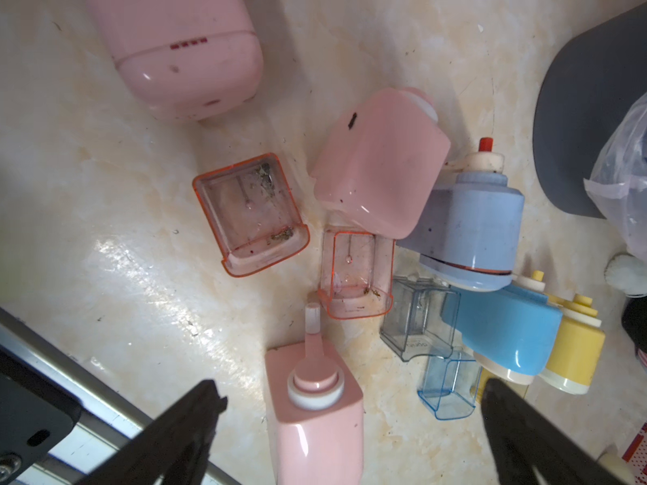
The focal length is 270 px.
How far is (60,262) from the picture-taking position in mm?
173

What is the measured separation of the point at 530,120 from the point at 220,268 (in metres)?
0.329

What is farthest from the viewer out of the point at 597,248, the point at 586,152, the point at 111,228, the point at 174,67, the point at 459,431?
the point at 597,248

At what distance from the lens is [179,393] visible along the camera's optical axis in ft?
0.683

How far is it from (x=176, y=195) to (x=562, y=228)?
417 millimetres

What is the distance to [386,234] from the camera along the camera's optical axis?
0.156 m

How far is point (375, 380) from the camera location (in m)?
0.264

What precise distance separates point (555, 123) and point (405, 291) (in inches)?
8.19

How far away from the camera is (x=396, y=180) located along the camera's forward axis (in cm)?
14.2

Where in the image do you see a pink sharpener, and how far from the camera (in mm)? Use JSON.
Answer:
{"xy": [317, 419], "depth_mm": 155}

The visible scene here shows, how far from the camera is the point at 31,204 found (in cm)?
16.5

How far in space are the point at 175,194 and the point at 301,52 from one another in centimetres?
12.4

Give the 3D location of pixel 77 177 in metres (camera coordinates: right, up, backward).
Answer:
(-0.138, 0.035, -0.168)

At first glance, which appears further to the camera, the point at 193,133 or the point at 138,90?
the point at 193,133

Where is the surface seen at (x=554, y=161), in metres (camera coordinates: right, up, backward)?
(0.229, 0.075, -0.249)

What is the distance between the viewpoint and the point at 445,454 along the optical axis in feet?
1.040

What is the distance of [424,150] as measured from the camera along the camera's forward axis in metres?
0.145
